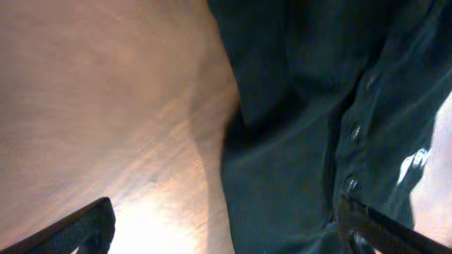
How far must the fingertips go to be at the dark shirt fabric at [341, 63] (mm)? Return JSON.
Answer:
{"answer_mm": 139}
